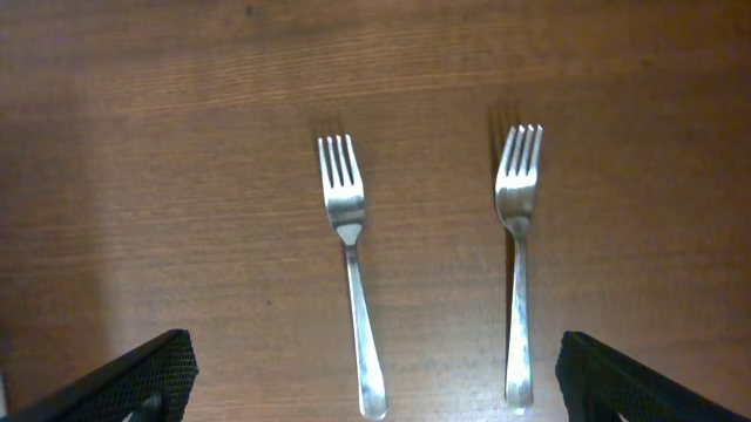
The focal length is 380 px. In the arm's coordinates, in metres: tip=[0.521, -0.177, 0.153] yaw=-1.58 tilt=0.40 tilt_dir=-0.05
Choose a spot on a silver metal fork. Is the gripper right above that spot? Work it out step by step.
Silver metal fork: at (343, 182)
Where the gripper would land: (368, 255)
Gap right in the picture ≈ -0.017 m
Gap up in the picture ≈ 0.049 m
Picture right, in the arm's axes = (cos(yaw), sin(yaw)) = (cos(-1.58), sin(-1.58)) = (-0.009, -1.000)
Picture up, in the arm's axes = (-sin(yaw), cos(yaw)) = (1.000, -0.009)
Move = gap right × picture right + gap up × picture up = -0.017 × (-0.009, -1.000) + 0.049 × (1.000, -0.009) = (0.049, 0.017) m
New position = tip + move = (0.521, -0.177) + (0.049, 0.017) = (0.570, -0.160) m
Distance to move = √(0.049² + 0.017²) = 0.052 m
Lined up (within 0.02 m)? 0.052 ≥ 0.02, so no
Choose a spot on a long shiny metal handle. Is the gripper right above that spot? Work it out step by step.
Long shiny metal handle: at (369, 399)
Where the gripper would land: (368, 255)
Gap right in the picture ≈ 0.001 m
Gap up in the picture ≈ -0.099 m
Picture right, in the arm's axes = (cos(yaw), sin(yaw)) = (cos(-1.58), sin(-1.58)) = (-0.009, -1.000)
Picture up, in the arm's axes = (-sin(yaw), cos(yaw)) = (1.000, -0.009)
Move = gap right × picture right + gap up × picture up = 0.001 × (-0.009, -1.000) + (-0.099) × (1.000, -0.009) = (-0.099, 0.000) m
New position = tip + move = (0.521, -0.177) + (-0.099, 0.000) = (0.422, -0.177) m
Distance to move = √((-0.099)² + 0.000²) = 0.099 m
Lined up (within 0.02 m)? 0.099 ≥ 0.02, so no
